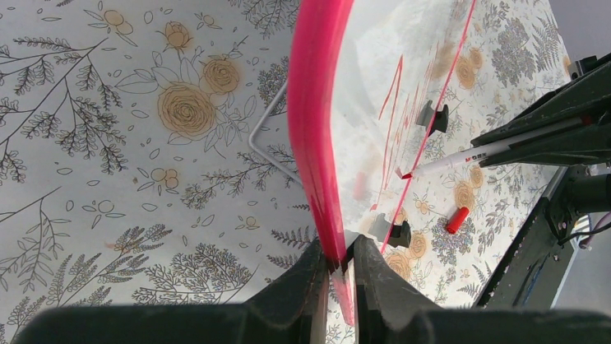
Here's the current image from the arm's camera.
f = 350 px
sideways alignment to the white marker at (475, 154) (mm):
right by 88
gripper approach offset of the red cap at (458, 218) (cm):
17
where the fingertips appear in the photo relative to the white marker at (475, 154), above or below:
below
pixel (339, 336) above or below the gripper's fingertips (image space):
below
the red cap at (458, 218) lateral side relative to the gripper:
right
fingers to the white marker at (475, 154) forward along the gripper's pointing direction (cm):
10
